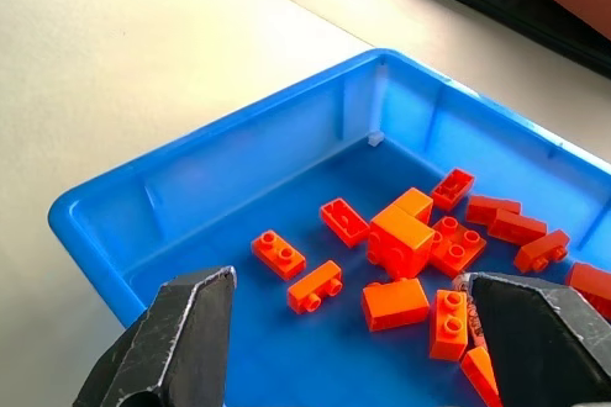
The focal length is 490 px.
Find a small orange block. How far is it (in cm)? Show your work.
Pixel: (319, 284)
Opposite edges: (290, 306), (341, 270)
Apparent span = sqrt((341 - 290)^2 + (306 - 270)^2) = 62 px
True span ≈ 3.3 cm
Distance from the camera = focal length * true span / apparent span = 490 * 3.3 / 62 = 26.1 cm
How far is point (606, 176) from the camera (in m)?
0.250
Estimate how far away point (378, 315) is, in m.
0.242
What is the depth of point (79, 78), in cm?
40.3
